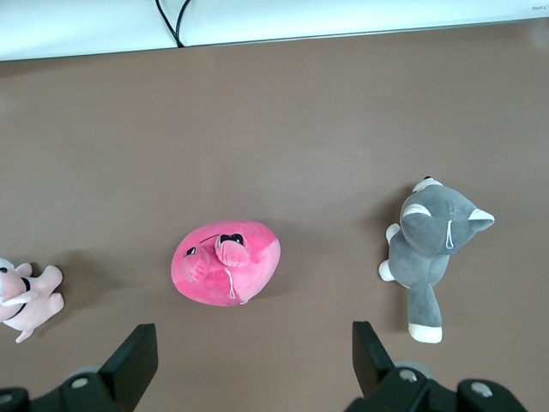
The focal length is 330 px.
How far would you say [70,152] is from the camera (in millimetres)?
656

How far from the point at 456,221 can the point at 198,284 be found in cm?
40.8

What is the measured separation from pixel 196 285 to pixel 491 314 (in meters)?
0.576

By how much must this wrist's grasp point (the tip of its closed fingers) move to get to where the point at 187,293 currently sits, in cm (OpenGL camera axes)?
(-13.9, -8.6, -39.3)

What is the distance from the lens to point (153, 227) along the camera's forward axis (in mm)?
656

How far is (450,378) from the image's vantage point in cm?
65.5

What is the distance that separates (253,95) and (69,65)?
374 millimetres

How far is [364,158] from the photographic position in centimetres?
65.3

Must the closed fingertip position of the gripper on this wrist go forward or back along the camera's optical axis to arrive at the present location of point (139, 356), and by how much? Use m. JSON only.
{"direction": "back", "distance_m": 0.033}

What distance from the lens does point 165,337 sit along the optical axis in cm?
65.7

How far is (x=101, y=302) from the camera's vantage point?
65.7 centimetres

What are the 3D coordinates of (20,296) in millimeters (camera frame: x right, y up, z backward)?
(-406, -141, -520)

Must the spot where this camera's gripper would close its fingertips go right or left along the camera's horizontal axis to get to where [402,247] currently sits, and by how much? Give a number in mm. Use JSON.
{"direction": "right", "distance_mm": 231}

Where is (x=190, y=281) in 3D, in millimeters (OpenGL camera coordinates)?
(-125, -106, -479)

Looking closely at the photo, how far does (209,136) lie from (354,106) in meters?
0.292

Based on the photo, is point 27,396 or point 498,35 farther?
point 498,35

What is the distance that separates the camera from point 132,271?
2.154 ft

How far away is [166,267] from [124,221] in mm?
123

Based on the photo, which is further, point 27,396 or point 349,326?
point 349,326

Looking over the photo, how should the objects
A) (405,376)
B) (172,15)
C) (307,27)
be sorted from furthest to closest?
(307,27), (172,15), (405,376)

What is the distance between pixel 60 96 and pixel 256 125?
1.303 ft

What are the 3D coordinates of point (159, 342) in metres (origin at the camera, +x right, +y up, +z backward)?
(-0.234, -0.270, -0.658)

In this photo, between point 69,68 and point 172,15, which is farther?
point 69,68

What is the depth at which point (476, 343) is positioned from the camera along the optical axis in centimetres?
65.4

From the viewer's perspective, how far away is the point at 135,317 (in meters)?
0.657

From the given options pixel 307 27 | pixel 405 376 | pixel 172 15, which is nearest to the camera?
pixel 405 376

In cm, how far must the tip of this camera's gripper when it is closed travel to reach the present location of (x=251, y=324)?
52.4
